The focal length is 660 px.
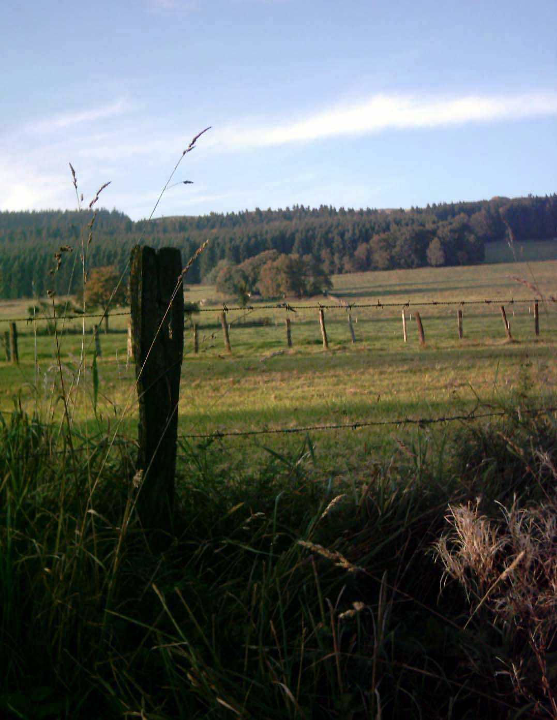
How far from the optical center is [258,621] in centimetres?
234

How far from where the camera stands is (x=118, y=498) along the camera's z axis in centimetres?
285

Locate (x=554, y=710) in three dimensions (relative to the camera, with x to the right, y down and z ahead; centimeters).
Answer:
(89, 114, 214)

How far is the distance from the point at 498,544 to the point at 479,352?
18.4m

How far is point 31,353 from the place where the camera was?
1029 inches

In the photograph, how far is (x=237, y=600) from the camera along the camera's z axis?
2389 millimetres

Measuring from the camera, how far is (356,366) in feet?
59.9

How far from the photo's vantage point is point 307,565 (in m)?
2.57

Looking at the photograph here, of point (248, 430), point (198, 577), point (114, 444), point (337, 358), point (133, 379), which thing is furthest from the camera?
point (337, 358)

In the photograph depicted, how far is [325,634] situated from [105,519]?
881mm

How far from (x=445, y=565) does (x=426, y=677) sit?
19.1 inches

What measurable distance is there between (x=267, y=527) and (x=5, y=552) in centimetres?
101

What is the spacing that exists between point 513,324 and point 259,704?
33.6 m

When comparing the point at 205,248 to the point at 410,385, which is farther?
the point at 410,385

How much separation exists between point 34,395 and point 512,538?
220cm

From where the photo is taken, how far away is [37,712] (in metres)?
2.08

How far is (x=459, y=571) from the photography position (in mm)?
2520

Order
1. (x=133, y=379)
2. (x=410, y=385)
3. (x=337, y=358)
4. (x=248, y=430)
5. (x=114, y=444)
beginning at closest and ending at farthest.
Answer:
(x=114, y=444) < (x=248, y=430) < (x=133, y=379) < (x=410, y=385) < (x=337, y=358)

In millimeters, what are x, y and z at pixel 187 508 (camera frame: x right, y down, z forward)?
(-417, 682, 3029)

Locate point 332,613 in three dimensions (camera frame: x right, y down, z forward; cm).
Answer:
(18, 83, 216)

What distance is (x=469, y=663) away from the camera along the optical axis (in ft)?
7.61

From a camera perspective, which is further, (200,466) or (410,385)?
(410,385)

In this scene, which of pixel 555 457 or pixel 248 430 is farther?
pixel 248 430
